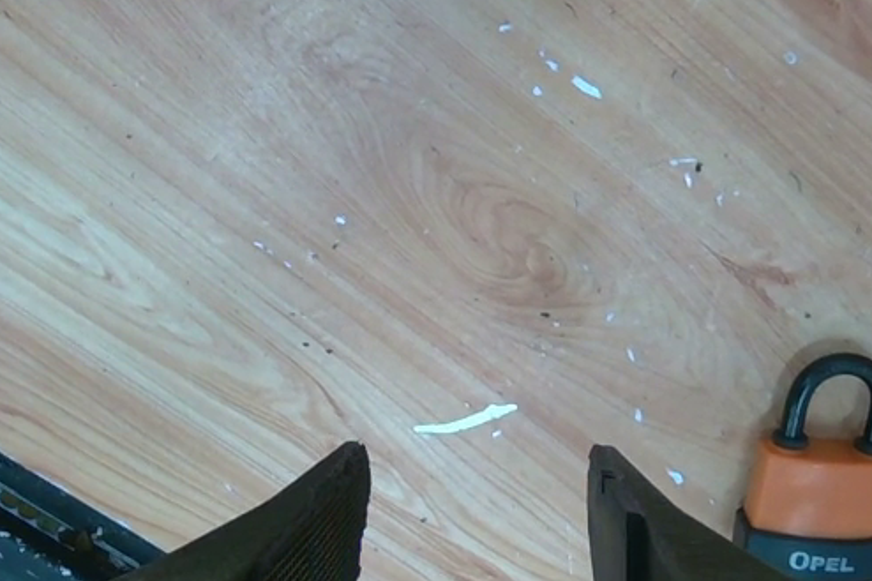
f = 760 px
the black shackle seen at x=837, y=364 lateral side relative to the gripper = Right
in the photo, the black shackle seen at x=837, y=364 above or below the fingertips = Above
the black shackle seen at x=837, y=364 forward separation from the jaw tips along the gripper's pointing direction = 64 millimeters
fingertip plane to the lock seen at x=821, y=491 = 37 millimeters
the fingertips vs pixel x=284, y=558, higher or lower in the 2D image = Higher
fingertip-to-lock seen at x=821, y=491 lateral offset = 100 millimeters right
